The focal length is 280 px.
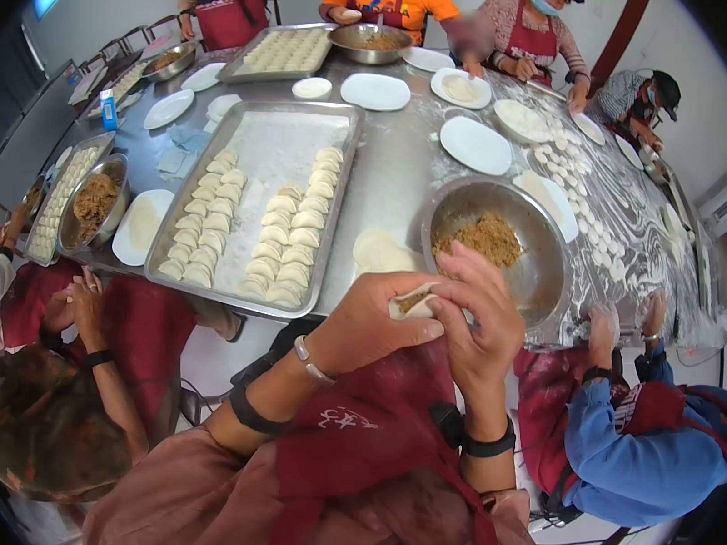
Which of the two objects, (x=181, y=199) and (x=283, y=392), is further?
(x=181, y=199)

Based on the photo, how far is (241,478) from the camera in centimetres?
16.3

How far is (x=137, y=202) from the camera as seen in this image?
1.541 feet

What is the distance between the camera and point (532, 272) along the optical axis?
0.466m

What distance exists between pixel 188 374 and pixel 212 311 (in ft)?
1.394

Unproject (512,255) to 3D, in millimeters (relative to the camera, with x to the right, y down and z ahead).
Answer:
(282, -33, 475)

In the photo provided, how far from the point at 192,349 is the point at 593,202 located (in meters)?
1.520

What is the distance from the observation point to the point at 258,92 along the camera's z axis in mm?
687

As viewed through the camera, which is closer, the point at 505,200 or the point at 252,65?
the point at 505,200

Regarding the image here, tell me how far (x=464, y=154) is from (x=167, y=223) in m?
0.643

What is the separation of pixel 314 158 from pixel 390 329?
432 mm

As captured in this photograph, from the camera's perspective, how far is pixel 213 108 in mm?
592

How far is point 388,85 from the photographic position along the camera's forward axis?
0.641 meters

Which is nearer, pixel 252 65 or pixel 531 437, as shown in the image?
pixel 531 437

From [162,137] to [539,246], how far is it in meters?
0.986

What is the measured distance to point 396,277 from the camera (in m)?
0.240

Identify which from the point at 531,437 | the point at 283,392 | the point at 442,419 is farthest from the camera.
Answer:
the point at 531,437

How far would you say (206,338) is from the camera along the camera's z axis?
0.999 metres

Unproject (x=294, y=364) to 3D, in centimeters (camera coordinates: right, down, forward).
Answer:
(-5.8, 7.8, 22.4)

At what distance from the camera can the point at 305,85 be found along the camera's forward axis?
585 mm

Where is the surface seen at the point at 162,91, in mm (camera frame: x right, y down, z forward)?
(-828, -759, 745)

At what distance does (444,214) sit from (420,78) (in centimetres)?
55.9

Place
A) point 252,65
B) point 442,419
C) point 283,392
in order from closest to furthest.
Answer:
point 283,392 < point 442,419 < point 252,65
